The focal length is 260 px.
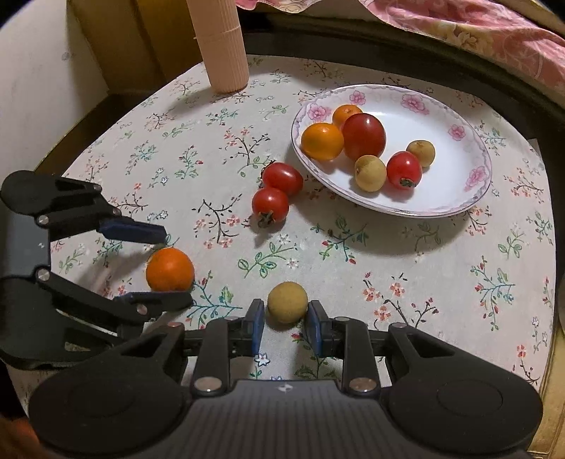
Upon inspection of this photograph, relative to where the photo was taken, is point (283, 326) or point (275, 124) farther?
point (275, 124)

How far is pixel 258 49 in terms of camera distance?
352 mm

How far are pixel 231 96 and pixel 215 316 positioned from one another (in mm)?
296

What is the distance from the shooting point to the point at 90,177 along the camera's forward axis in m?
0.274

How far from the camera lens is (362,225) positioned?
0.200 meters

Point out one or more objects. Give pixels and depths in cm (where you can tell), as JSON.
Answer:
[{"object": "pink flowered blanket", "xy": [494, 31]}, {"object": "mandarin orange", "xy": [170, 269], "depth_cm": 16.9}, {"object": "flowered plate", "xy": [476, 197], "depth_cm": 15.8}, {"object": "small tan longan", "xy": [287, 301], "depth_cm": 14.5}, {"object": "tall beige ribbed cylinder", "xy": [222, 46], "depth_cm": 25.9}]

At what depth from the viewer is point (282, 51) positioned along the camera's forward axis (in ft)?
1.119

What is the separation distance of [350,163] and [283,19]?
313 mm

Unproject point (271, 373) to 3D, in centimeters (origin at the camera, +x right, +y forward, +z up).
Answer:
(-0.9, 15.5, -8.2)

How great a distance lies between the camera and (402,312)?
6.38 inches

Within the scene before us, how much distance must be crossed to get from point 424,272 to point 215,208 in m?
0.179

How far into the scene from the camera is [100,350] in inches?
3.91

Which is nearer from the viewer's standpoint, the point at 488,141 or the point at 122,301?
the point at 122,301

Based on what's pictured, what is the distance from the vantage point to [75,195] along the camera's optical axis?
0.138 m

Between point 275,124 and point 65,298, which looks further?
point 275,124

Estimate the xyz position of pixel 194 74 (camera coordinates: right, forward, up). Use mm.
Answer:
(-162, 378, 302)

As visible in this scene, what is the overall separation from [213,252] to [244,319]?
0.100m

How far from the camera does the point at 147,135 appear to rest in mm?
299
